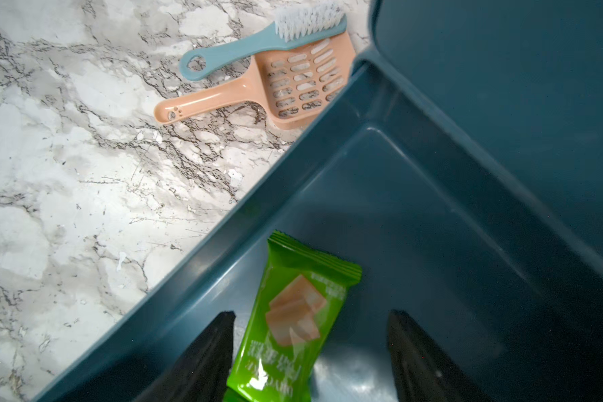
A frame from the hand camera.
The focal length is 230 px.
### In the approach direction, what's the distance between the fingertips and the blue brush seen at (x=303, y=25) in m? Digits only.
0.188

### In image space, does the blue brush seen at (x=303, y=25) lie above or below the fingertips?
above

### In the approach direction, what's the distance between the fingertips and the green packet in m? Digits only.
0.020

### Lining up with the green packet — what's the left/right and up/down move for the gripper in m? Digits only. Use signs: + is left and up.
+0.000, +0.006

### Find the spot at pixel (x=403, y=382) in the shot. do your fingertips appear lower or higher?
higher

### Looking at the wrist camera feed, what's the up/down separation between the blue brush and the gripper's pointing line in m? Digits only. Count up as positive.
+0.127

